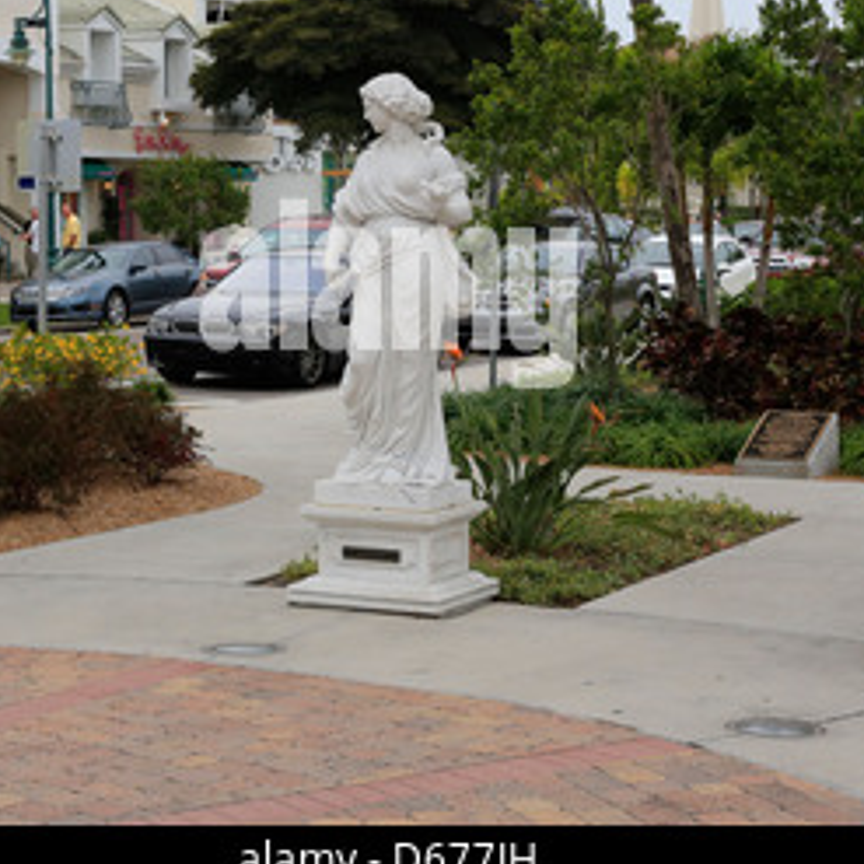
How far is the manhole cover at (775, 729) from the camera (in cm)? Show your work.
Edge pixels: (726, 725), (825, 730)
Actual size ≈ 36.6 cm
Size in the image = sqrt((825 - 726)^2 + (730 - 725)^2) = 99 px
Focal length ≈ 1830 px
Depth = focal length * actual size / size in the image = 1830 * 36.6 / 99 = 676.5 cm
